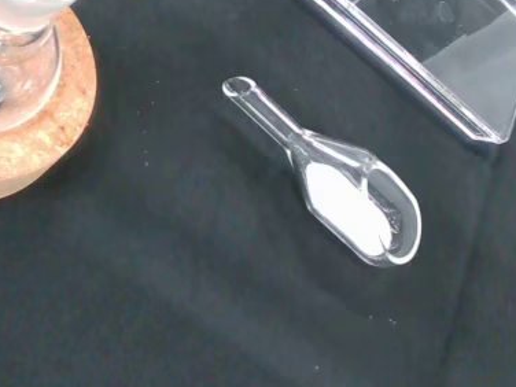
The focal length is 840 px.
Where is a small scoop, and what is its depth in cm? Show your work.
Pixel: (354, 192)
Endpoints: (228, 80), (415, 250)
Span in pixels = sqrt((415 - 228)^2 + (250 - 80)^2) = 253 px
Actual span: about 10.7 cm
Distance = focal length * actual span / span in pixels = 840 * 10.7 / 253 = 35.5 cm
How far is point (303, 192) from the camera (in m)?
0.350
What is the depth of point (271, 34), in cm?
36.8
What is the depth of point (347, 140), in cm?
37.6
